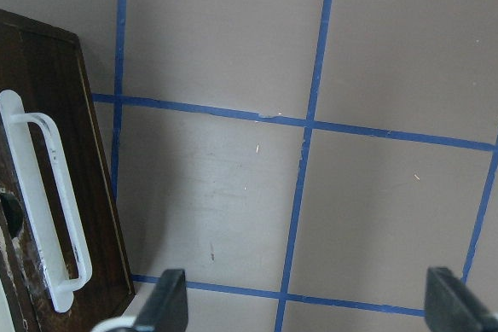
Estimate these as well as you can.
> my fingertips and the white handle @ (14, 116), less than 200 millimetres apart?
no
